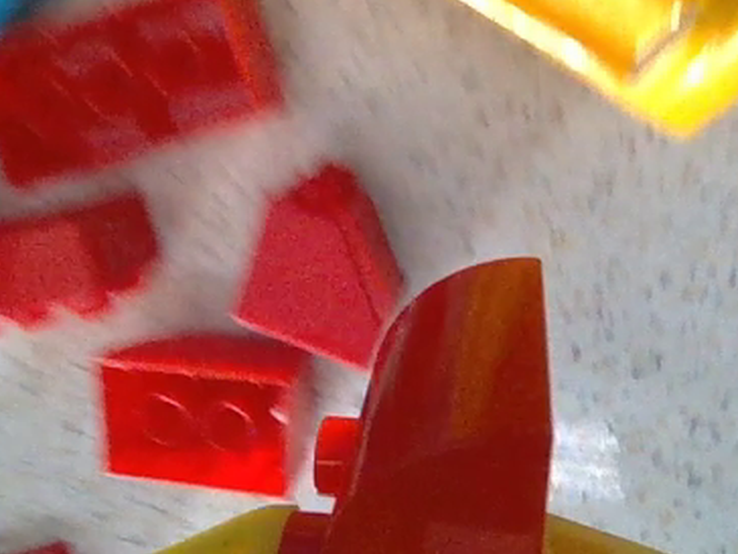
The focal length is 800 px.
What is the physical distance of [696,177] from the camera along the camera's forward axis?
0.565ft

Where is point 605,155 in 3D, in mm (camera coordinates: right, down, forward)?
(53, -27, 175)

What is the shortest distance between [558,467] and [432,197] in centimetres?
7.5

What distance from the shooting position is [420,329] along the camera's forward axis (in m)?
0.084

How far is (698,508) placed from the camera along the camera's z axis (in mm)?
195

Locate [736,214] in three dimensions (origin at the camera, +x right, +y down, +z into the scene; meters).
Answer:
(0.082, -0.014, 0.173)

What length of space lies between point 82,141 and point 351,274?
2.66 inches

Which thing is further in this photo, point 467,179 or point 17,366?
point 17,366

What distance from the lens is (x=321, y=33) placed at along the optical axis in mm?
180

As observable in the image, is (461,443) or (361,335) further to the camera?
(361,335)

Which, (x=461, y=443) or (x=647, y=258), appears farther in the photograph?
(x=647, y=258)

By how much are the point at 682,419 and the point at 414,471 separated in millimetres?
142

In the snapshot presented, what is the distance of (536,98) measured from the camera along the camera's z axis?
0.174 m

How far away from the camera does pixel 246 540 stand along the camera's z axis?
82 mm

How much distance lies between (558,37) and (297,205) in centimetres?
6.0

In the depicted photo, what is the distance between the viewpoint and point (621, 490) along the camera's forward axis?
0.197 meters

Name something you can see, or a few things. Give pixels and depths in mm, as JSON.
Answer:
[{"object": "red lego", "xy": [447, 433], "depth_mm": 68}]

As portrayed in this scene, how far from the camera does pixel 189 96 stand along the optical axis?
0.167 meters
